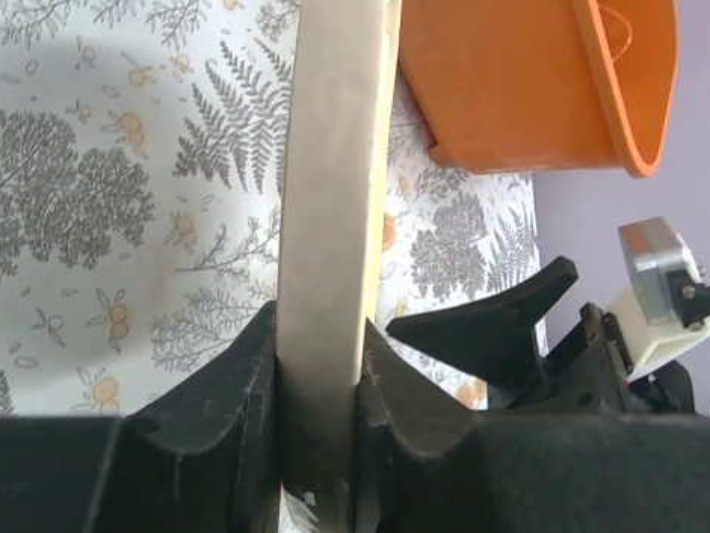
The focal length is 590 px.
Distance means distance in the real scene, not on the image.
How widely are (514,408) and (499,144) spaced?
0.223 metres

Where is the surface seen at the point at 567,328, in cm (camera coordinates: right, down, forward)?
(26.7, 7.8, 76.5)

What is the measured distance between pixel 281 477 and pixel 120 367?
0.660ft

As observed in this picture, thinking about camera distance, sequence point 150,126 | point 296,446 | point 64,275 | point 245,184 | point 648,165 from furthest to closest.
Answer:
point 648,165
point 245,184
point 150,126
point 64,275
point 296,446

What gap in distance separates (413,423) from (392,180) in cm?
41.4

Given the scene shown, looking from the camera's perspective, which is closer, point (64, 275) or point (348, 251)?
point (348, 251)

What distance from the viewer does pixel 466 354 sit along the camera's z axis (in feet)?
1.299

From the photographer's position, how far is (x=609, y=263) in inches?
28.82

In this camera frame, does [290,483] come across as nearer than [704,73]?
Yes

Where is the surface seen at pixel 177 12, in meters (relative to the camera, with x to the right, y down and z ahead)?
(-0.097, -0.139, 0.313)

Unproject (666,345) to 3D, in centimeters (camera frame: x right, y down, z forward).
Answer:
(15.1, 3.8, 29.7)

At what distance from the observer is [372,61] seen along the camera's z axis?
0.092m

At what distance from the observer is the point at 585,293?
2.474ft

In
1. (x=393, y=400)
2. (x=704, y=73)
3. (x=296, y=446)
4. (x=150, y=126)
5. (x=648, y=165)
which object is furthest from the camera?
(x=704, y=73)

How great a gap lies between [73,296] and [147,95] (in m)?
0.110

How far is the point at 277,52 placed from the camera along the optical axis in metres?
0.376

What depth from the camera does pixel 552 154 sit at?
0.458 meters

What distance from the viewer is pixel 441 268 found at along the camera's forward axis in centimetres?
54.3

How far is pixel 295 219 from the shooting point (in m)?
0.096

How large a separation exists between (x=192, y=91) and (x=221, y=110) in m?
0.022

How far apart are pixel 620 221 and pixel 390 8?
69.6 centimetres

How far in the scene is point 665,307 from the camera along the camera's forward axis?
0.287 meters

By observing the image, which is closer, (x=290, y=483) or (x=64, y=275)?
(x=290, y=483)
